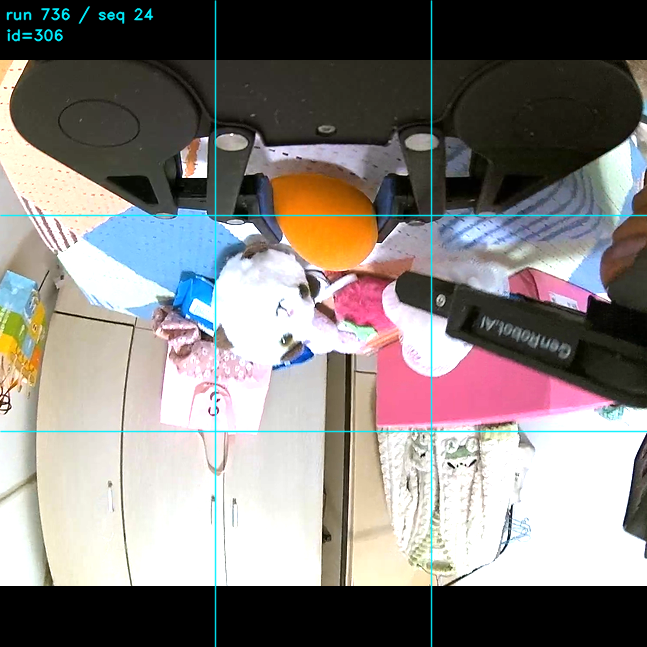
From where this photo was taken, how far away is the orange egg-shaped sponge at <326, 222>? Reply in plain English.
0.120 m.
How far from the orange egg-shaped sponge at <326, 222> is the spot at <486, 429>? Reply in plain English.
About 0.988 m, straight-line.
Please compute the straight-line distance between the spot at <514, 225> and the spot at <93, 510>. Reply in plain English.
Roughly 1.257 m in a straight line.
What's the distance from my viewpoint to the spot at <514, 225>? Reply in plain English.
0.165 m.
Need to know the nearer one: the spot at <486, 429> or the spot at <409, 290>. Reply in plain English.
It's the spot at <409, 290>.
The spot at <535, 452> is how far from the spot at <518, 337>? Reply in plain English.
Close to 1.635 m.
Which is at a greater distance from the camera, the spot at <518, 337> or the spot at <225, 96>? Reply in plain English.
The spot at <518, 337> is more distant.
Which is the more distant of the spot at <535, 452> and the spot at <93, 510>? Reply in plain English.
The spot at <535, 452> is the farther one.
